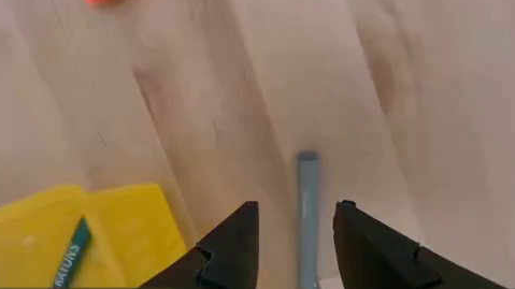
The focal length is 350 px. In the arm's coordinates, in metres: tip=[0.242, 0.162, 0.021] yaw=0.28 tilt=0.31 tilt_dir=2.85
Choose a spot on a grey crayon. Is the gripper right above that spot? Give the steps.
Grey crayon: at (306, 233)
Spot straight below the gripper: (314, 186)
Offset right in the image: about -0.003 m
Offset up in the image: about -0.020 m
Image right, in the arm's axes = (cos(yaw), sin(yaw)) = (cos(0.28), sin(0.28)) = (0.961, 0.276)
Image up, in the arm's axes = (-sin(yaw), cos(yaw)) = (-0.276, 0.961)
Move = offset right * image right + offset up * image up = -0.003 * (0.961, 0.276) + (-0.020) * (-0.276, 0.961) = (0.003, -0.020) m
Target = tip + move = (0.242, 0.162) + (0.003, -0.020) = (0.245, 0.142) m
Distance to move = sqrt(0.003^2 + (-0.020)^2) = 0.02022 m
Lined up (within 0.02 m)? 0.02022 >= 0.02, so no
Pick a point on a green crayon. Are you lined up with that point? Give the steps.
Green crayon: at (67, 266)
Spot straight below the gripper: (314, 186)
Offset right in the image: about -0.120 m
Offset up in the image: about -0.049 m
Image right, in the arm's axes = (cos(yaw), sin(yaw)) = (cos(0.28), sin(0.28)) = (0.961, 0.276)
Image up, in the arm's axes = (-sin(yaw), cos(yaw)) = (-0.276, 0.961)
Move = offset right * image right + offset up * image up = -0.120 * (0.961, 0.276) + (-0.049) * (-0.276, 0.961) = (-0.102, -0.080) m
Target = tip + move = (0.242, 0.162) + (-0.102, -0.080) = (0.140, 0.082) m
Distance to move = sqrt((-0.102)^2 + (-0.080)^2) = 0.130 m
Lined up (within 0.02 m)? 0.130 >= 0.02, so no
